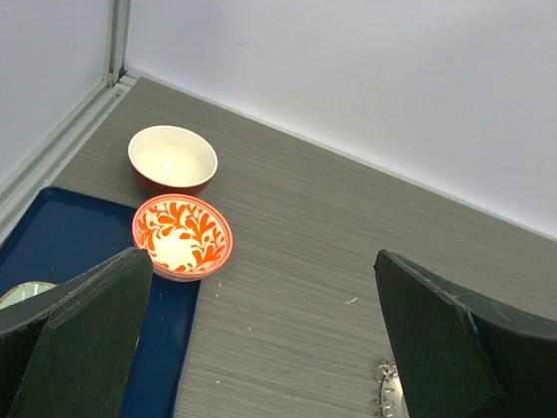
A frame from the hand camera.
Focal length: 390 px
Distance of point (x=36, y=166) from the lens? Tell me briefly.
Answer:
Maybe 0.493 metres.
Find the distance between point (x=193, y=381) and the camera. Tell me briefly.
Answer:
About 0.392 metres from the camera.
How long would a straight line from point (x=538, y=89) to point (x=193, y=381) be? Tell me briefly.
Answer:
About 0.703 metres.
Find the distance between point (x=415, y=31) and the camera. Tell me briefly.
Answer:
0.624 metres or so.
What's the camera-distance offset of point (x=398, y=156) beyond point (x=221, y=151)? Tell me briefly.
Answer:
Something like 0.139 metres.
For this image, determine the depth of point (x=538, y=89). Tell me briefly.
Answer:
Somewhere near 0.662 metres.
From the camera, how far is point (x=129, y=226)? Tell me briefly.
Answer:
Maybe 0.480 metres.
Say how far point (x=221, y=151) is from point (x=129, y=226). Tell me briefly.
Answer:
Roughly 0.222 metres in a straight line.
